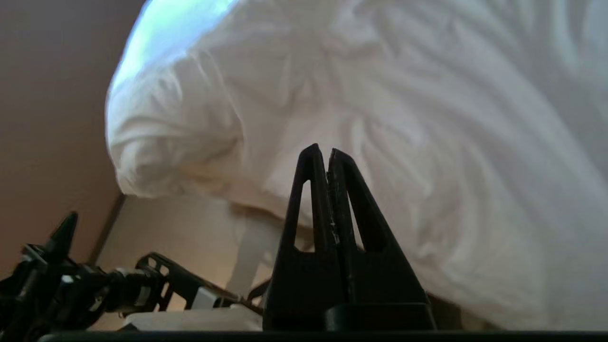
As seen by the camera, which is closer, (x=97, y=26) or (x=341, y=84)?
(x=341, y=84)

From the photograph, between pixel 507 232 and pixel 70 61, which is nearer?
pixel 507 232

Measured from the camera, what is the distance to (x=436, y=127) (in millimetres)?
395

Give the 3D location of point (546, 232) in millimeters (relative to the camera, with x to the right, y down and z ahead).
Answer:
(253, 63, 321)

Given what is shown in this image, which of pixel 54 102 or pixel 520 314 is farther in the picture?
pixel 54 102

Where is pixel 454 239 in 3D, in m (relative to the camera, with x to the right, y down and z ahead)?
(0.184, 0.082, 0.378)

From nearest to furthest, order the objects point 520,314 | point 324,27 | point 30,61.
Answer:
point 520,314
point 324,27
point 30,61

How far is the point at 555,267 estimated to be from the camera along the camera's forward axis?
0.309 metres

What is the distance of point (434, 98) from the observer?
16.19 inches

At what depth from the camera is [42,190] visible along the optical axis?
1.510 meters

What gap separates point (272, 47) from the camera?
0.499 meters

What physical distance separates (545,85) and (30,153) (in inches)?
75.06

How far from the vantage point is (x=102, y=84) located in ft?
5.318

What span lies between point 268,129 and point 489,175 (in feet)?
1.066

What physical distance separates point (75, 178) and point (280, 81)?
1615 millimetres

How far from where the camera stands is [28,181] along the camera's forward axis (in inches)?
57.44

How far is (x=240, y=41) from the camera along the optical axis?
50.6cm

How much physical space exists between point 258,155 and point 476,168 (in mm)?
331

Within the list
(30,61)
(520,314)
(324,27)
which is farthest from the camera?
(30,61)

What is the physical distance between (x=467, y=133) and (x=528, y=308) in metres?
0.204

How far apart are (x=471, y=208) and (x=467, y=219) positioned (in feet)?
0.048

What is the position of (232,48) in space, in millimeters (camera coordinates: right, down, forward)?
(-117, -201, 499)

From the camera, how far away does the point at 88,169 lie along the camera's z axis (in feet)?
5.399
